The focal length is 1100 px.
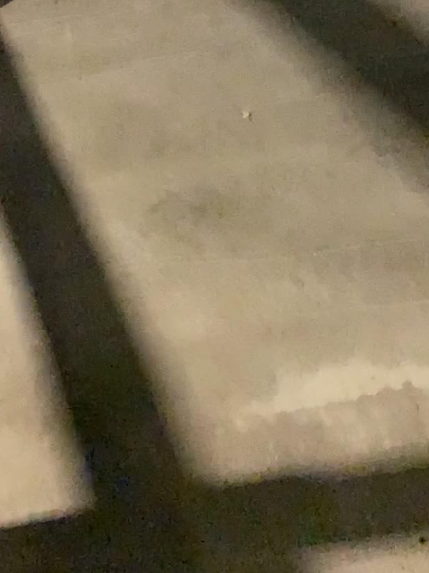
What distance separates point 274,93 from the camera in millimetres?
3856

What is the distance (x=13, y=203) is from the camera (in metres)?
3.61

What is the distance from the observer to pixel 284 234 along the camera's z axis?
330 centimetres

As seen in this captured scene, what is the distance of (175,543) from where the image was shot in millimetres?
2578

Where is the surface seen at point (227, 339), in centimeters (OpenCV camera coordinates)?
(4, 14, 302)

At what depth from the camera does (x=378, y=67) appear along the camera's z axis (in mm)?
3889

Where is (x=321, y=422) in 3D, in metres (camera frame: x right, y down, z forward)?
(0.26, 0.33, 2.76)

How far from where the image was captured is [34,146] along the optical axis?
3.82 m

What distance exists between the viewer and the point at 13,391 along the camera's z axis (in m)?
3.00

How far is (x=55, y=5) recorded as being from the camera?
457 centimetres

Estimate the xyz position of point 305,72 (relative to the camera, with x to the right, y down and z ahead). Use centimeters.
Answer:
(33, -77, 393)

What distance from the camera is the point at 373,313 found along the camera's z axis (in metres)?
3.01
